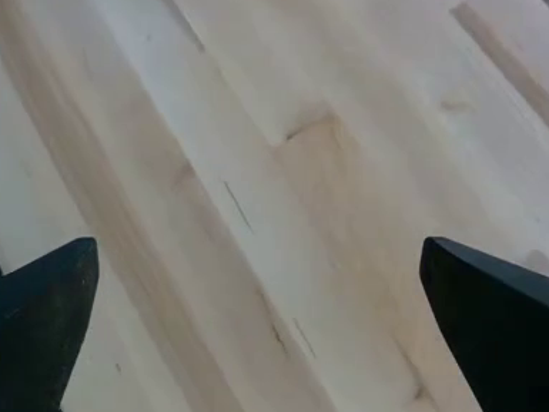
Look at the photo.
Pixel (241, 224): less than 30 inches from camera? Answer: yep
I'm trying to tell which is farther from the camera, pixel (66, 317) or pixel (515, 116). Tell me briefly. Answer: Probably pixel (515, 116).
Between pixel (214, 91) and pixel (515, 116), what's the distance? Answer in a sentence. Answer: It comes to 6.8 inches.
Estimate the distance between the camera and pixel (361, 151). Answer in a sentence. Answer: It's about 10.7 inches away.
Where along the depth axis is pixel (484, 150), counting from the camera? Answer in a sentence. Answer: The depth is 10.5 inches.
From where this photo was taken, how far away is pixel (214, 91)? Answer in a sentence. Answer: It's 11.3 inches away.
What's the as-the-crow-flies distance from pixel (484, 150) to pixel (361, 151)? Tell me briefly. Answer: About 2.6 inches, straight-line.
